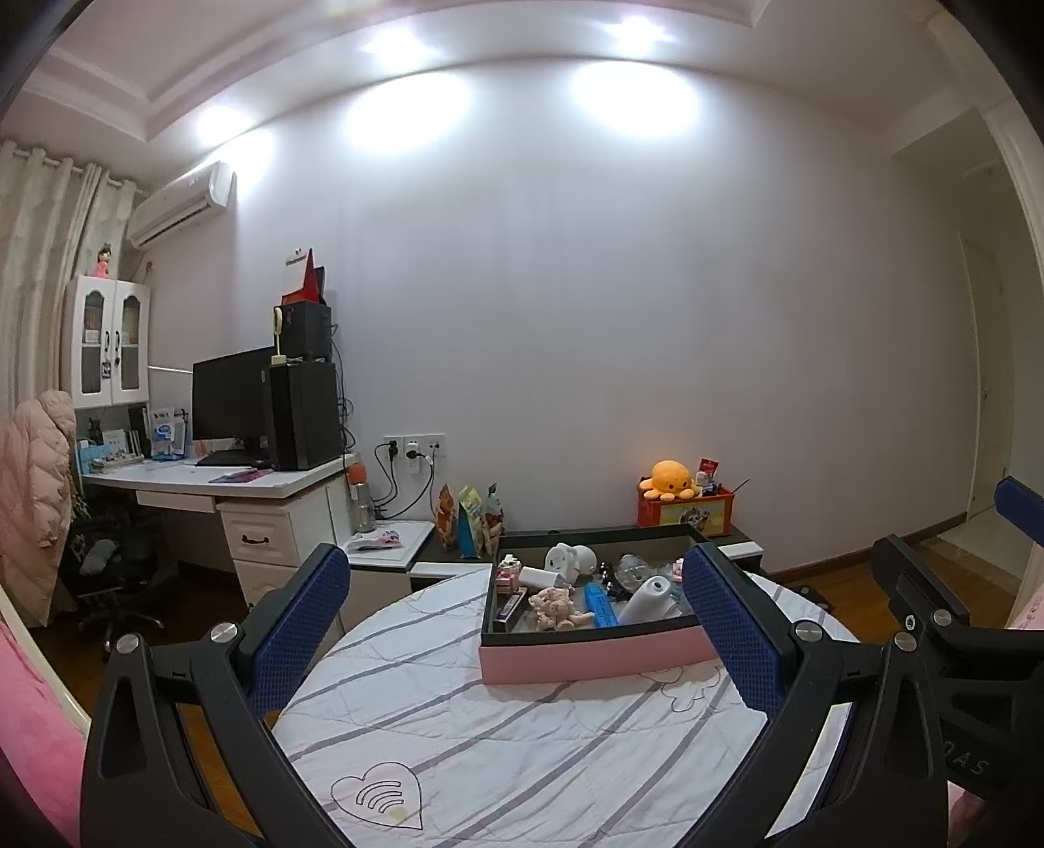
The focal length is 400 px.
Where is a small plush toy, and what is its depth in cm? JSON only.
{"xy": [672, 481], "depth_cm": 128.2}
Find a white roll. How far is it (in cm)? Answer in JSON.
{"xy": [650, 602], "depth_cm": 35.7}
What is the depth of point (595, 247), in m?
1.41
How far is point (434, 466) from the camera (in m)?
1.52
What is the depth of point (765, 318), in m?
1.40
